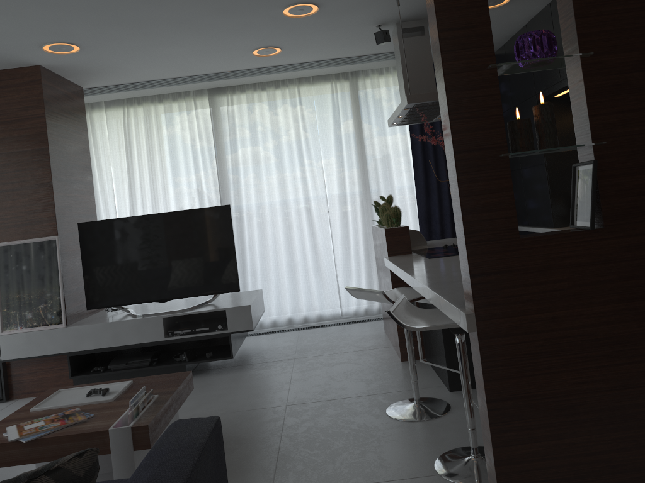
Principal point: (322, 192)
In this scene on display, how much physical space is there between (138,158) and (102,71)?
1296mm

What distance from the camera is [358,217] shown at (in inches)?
230

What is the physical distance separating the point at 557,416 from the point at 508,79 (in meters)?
4.18

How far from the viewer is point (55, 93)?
457 cm

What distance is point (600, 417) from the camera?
5.81ft

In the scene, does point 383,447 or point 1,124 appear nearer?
point 383,447

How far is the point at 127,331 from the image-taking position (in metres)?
4.23

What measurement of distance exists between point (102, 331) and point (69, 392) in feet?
4.25

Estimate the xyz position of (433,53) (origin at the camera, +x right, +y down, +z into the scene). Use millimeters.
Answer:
(381, -474, 1907)

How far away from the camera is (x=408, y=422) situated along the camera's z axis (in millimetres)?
2891

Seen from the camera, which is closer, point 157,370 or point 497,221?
point 497,221

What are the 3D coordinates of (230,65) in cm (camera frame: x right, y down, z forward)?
(-83, -114, 502)

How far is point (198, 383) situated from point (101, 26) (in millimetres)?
2602

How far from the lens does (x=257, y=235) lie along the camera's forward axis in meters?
5.81

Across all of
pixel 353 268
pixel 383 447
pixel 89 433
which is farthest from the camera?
pixel 353 268

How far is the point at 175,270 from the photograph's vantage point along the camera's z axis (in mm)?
4449

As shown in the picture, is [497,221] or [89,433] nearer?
[497,221]

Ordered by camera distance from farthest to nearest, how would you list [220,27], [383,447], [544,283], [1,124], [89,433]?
[1,124]
[220,27]
[383,447]
[89,433]
[544,283]

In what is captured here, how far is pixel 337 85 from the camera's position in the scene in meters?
5.88

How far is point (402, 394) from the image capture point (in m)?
3.33

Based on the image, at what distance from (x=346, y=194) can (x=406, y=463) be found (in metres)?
3.55

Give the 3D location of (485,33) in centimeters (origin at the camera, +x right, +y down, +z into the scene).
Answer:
(53, -52, 182)

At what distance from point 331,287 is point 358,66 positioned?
2.28 m
